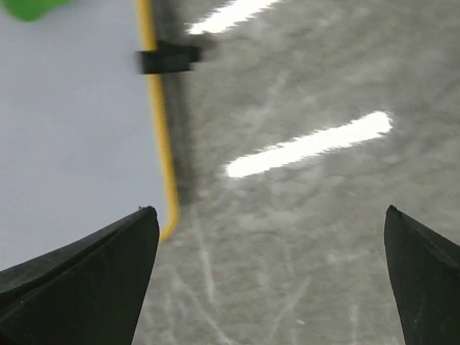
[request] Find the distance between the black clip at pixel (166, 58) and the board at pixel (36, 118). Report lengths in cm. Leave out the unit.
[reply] 8.6
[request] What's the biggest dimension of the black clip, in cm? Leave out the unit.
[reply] 3.9
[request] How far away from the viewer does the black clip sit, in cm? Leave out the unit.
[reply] 23.6
